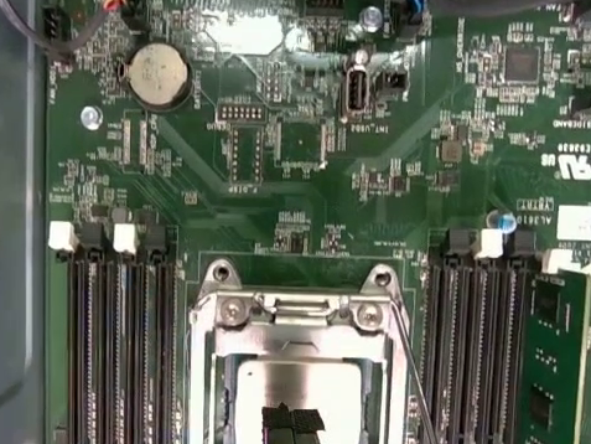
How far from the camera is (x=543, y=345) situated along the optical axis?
15.8cm

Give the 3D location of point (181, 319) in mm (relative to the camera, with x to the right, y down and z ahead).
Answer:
(-40, 34, 167)

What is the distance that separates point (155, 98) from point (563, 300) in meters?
0.14

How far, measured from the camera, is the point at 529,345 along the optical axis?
6.51 inches

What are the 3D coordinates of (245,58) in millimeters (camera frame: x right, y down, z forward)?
(-17, -55, 166)

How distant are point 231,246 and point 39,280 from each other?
2.64 inches

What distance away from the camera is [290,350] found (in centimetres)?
16.3

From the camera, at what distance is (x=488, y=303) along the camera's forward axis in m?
0.17

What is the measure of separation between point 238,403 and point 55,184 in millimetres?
98

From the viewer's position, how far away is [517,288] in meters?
0.17

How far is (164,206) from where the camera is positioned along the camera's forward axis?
16.7cm

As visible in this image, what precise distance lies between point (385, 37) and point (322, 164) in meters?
0.05

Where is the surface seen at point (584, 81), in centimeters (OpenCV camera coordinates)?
(9.7, -4.7, 17.3)

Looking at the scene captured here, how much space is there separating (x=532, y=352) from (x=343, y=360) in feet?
0.20

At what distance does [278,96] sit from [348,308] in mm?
75

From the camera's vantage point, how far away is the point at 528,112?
17.2 cm

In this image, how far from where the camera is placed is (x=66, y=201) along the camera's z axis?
16.5 cm

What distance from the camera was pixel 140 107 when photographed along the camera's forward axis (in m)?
0.17
